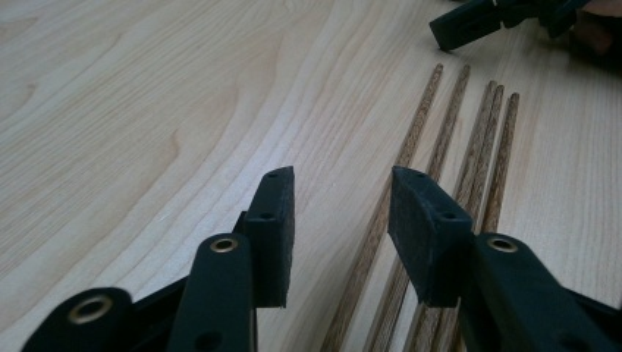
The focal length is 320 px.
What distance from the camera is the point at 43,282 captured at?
0.125m

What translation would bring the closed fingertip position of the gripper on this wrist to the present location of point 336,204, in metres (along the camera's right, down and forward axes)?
(0.003, 0.006, 0.039)

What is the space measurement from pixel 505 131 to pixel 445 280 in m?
0.144

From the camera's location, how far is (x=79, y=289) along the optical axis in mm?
125

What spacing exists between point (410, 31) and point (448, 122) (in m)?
0.096

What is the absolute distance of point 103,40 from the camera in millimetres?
215

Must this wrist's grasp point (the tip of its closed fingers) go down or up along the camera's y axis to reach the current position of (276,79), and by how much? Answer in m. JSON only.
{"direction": "up", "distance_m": 0.068}

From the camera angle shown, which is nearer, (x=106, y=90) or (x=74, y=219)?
(x=74, y=219)

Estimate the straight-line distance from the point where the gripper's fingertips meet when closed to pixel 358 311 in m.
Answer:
0.048

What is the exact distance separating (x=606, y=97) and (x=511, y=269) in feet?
0.740

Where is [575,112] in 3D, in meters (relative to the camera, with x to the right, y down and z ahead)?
(0.167, -0.041, 0.199)

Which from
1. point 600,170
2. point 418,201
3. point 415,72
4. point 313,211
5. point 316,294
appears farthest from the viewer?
point 415,72

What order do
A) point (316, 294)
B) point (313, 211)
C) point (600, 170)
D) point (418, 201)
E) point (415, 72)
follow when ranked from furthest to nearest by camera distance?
point (415, 72), point (600, 170), point (313, 211), point (316, 294), point (418, 201)

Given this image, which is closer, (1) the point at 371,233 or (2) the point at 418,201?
(2) the point at 418,201

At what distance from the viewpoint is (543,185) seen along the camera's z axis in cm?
16.5

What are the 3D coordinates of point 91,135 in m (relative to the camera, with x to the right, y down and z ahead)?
(-0.117, -0.022, 0.168)

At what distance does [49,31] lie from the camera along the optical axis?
0.216m

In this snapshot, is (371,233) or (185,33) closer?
(371,233)

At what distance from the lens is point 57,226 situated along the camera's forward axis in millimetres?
139

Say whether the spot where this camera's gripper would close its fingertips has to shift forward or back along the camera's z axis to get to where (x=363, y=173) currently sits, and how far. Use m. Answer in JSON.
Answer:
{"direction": "forward", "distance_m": 0.050}

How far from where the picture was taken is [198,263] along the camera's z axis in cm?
6.5

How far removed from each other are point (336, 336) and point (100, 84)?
0.632 ft

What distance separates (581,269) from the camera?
14.0cm

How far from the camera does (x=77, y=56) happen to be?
0.203m

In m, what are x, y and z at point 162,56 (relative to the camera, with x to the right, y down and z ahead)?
(-0.098, -0.079, 0.208)

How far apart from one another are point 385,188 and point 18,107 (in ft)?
0.673

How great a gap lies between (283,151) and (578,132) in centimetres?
17.6
